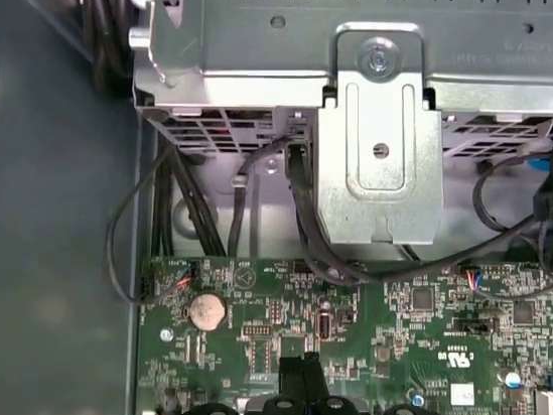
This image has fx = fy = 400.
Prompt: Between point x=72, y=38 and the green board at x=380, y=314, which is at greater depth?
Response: The more distant is the green board at x=380, y=314.

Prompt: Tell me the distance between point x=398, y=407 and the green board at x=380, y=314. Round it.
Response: Looks like 13 centimeters.

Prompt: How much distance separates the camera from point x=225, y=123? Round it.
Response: Estimated at 18 centimeters.

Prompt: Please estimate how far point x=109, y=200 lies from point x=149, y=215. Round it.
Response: 6 centimeters

